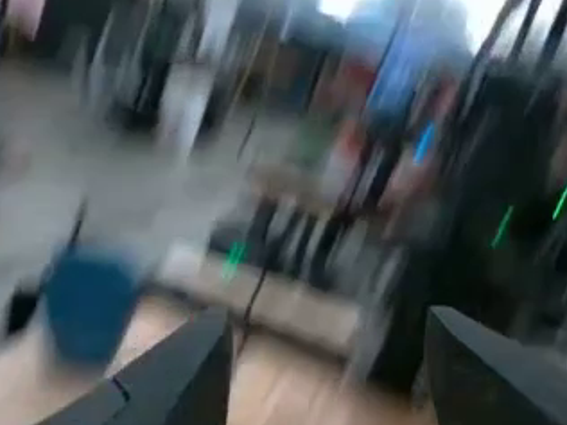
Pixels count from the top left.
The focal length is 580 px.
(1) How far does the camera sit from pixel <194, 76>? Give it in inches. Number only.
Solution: 187.3
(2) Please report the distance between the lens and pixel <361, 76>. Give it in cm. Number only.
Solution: 409.5
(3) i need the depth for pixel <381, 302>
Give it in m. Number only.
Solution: 0.733
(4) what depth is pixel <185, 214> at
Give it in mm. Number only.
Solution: 3967
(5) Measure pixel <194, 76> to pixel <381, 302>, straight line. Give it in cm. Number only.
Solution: 428.7
